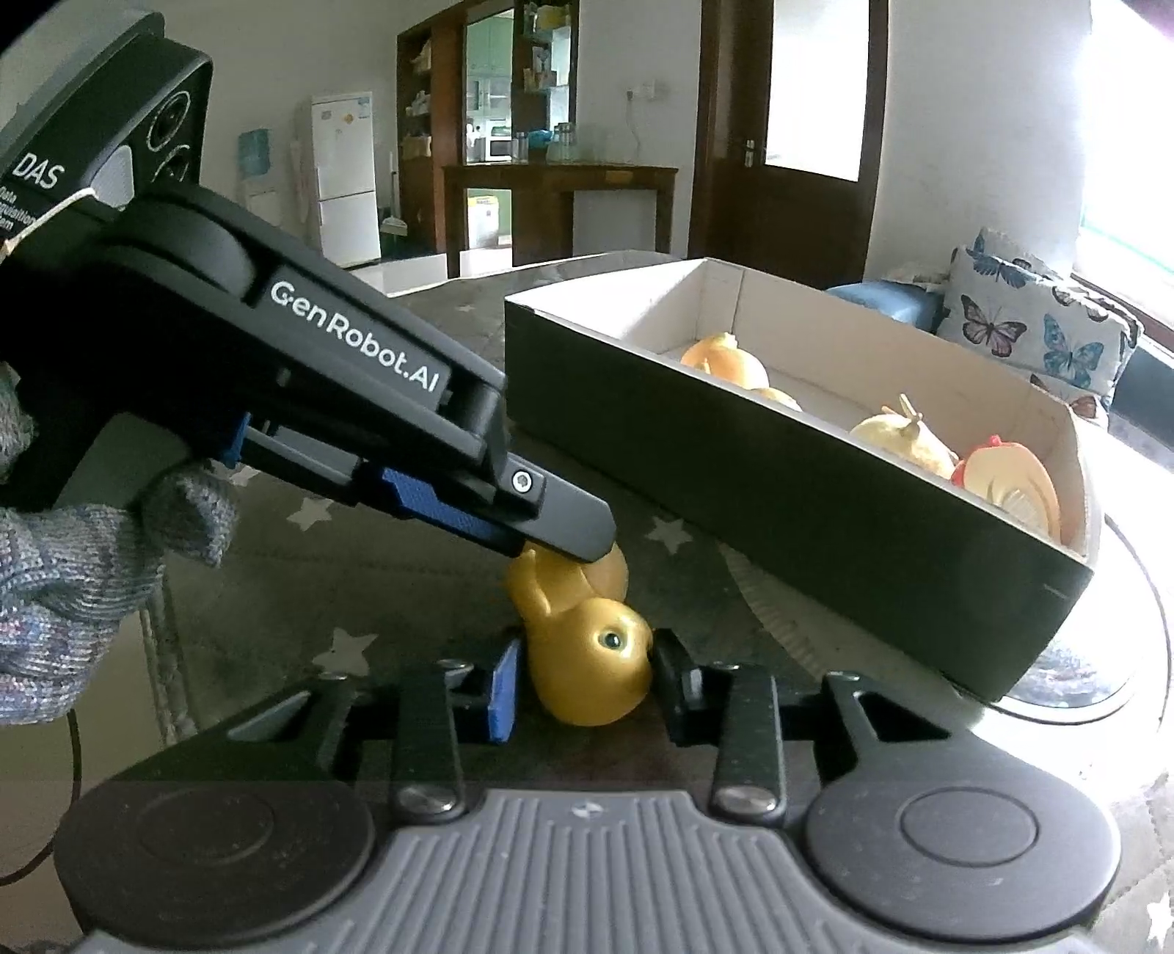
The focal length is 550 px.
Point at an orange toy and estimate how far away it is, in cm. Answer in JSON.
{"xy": [588, 643], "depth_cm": 12.0}
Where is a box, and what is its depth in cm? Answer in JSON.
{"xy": [935, 571], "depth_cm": 16.1}
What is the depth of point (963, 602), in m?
0.157
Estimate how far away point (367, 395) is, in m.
0.093
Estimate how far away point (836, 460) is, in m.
0.172
